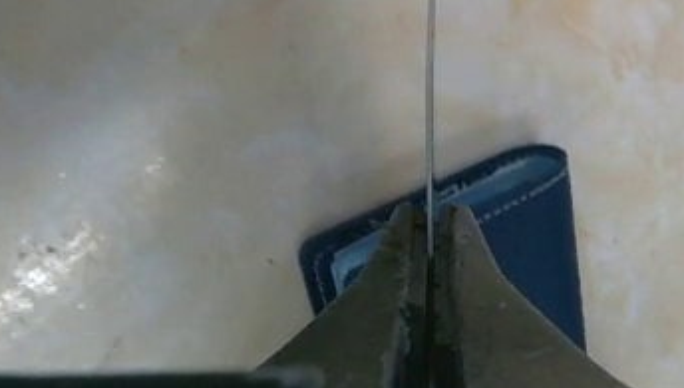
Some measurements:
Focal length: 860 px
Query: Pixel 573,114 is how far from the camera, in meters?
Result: 0.240 meters.
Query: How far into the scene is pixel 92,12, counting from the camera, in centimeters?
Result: 17.3 centimeters.
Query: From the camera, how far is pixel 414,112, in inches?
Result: 8.5 inches.
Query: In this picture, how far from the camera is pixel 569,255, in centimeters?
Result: 23.6 centimeters.
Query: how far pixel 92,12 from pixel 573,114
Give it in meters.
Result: 0.134 meters.
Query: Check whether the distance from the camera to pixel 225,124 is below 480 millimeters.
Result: Yes.
